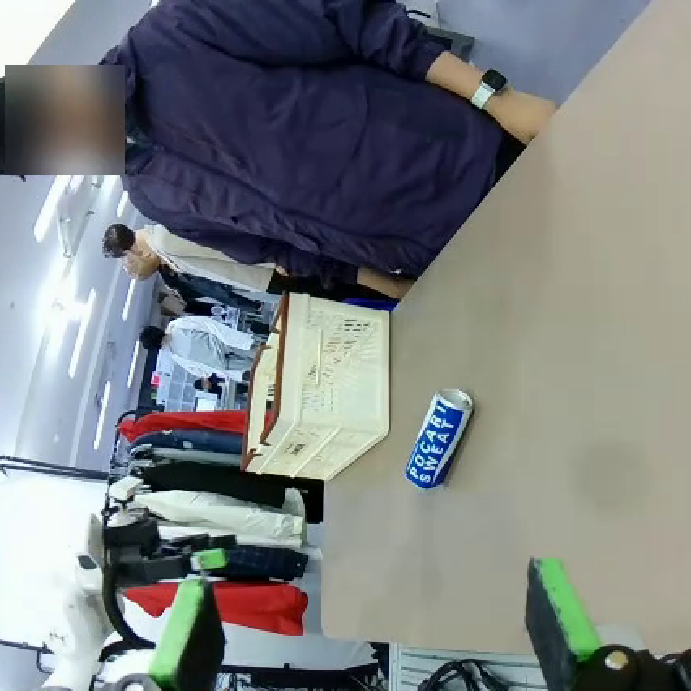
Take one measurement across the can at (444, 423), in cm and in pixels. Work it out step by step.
Actual size ~ 13.7 cm
Opposite edges: (420, 485), (458, 390)
Size in the image = sqrt((458 - 420)**2 + (485 - 390)**2) = 102 px
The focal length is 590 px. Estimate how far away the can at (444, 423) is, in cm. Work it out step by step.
Depth = focal length * actual size / size in the image = 590 * 13.7 / 102 = 79.2 cm
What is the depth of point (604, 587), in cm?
46.9
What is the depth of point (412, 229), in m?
0.881
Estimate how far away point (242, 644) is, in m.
2.733
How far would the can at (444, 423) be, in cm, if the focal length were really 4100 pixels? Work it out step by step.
Depth = focal length * actual size / size in the image = 4100 * 13.7 / 102 = 550.7 cm
